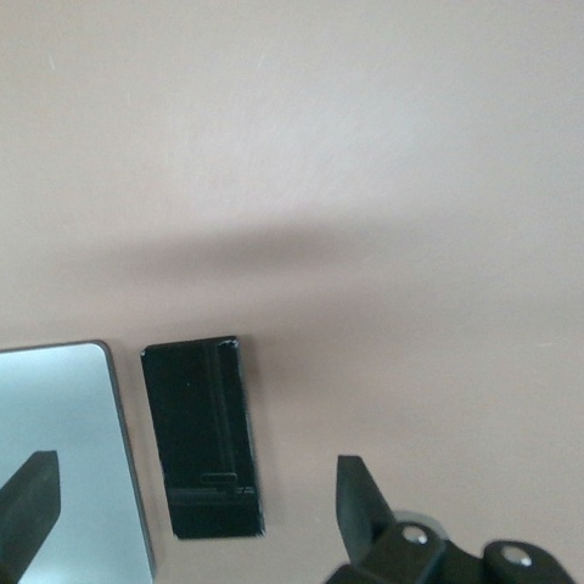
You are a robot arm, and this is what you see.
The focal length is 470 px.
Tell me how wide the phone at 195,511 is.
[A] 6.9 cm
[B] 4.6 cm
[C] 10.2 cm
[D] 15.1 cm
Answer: A
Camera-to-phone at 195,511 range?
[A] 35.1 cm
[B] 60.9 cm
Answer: A
